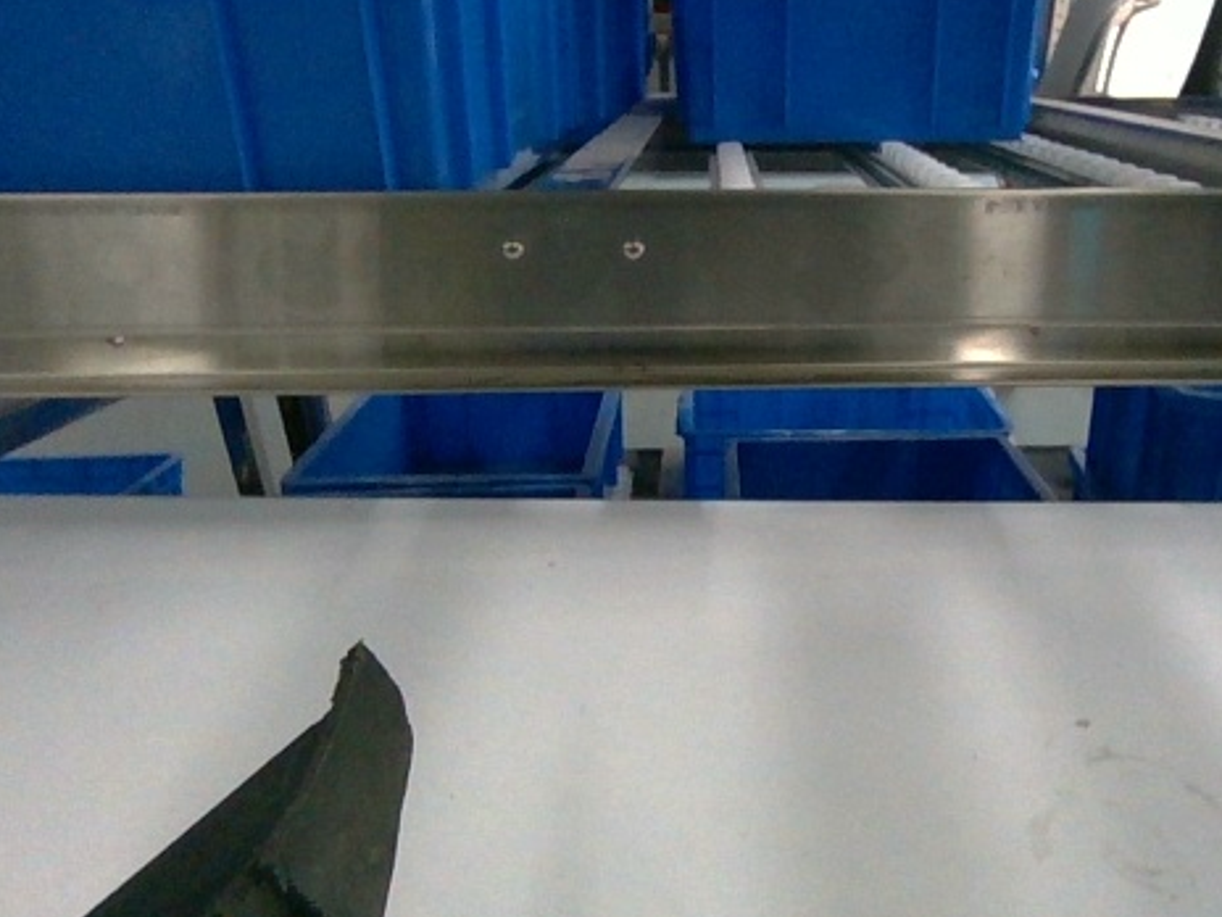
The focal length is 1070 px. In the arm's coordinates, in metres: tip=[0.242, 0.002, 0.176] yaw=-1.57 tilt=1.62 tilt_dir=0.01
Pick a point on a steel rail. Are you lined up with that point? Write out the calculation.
Steel rail: pixel (738, 293)
Spot straight below the gripper: below the image
Error right in the image: about -0.021 m
Error up in the image: about 0.430 m
Image right, in the arm's axes = (cos(yaw), sin(yaw)) = (cos(-1.57), sin(-1.57)) = (0.001, -1.000)
Image up, in the arm's axes = (-sin(yaw), cos(yaw)) = (1.000, 0.001)
Move = error right * image right + error up * image up = -0.021 * (0.001, -1.000) + 0.430 * (1.000, 0.001) = (0.430, 0.021) m
Goal = tip + move = (0.242, 0.002) + (0.430, 0.021) = (0.672, 0.023) m
Length of the move = sqrt(0.430^2 + 0.021^2) = 0.431 m
Lined up (within 0.02 m)? 0.431 >= 0.02, so no
